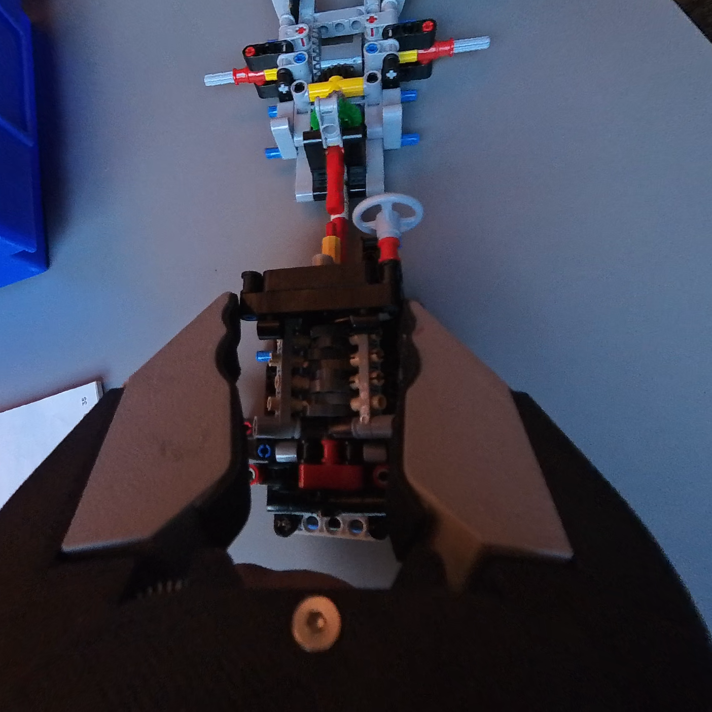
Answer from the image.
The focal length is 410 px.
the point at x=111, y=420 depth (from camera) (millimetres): 80
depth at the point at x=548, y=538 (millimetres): 67
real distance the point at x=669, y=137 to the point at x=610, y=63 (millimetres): 43
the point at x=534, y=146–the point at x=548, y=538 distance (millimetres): 174
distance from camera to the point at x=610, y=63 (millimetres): 186
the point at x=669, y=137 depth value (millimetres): 177
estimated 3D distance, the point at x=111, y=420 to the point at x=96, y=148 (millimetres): 213
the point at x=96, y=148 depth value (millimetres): 215
